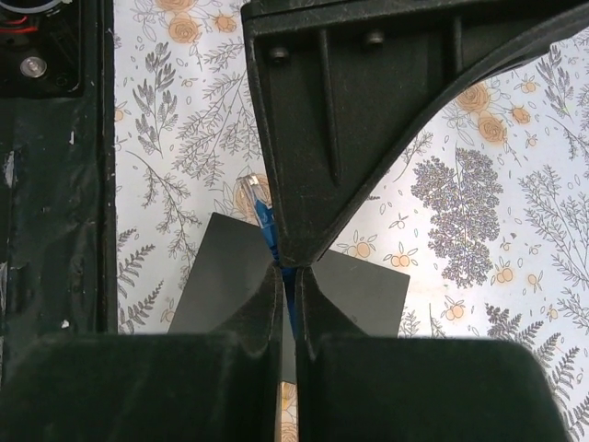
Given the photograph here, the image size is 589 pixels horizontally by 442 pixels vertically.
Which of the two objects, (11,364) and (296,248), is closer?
(296,248)

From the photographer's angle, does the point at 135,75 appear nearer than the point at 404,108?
No

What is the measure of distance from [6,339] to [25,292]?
3.3cm

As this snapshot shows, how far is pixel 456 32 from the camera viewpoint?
10.3cm

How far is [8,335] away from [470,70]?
0.32 m

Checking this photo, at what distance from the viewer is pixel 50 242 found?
0.28 metres

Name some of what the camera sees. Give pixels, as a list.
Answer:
- plug (261,211)

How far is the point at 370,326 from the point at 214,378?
24.8 centimetres

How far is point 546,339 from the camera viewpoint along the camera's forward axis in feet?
1.00

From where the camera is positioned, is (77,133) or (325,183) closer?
(325,183)

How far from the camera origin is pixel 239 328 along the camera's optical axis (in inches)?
3.20

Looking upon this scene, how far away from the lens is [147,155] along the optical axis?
299mm

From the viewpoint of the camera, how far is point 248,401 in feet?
0.16

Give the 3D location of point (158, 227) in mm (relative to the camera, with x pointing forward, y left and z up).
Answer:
(286, 108, -2)

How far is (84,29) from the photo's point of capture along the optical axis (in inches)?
12.52

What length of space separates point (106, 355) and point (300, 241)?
100 mm

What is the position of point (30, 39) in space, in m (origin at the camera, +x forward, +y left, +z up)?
(0.307, 0.226, 0.159)

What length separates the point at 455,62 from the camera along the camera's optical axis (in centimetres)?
10.5
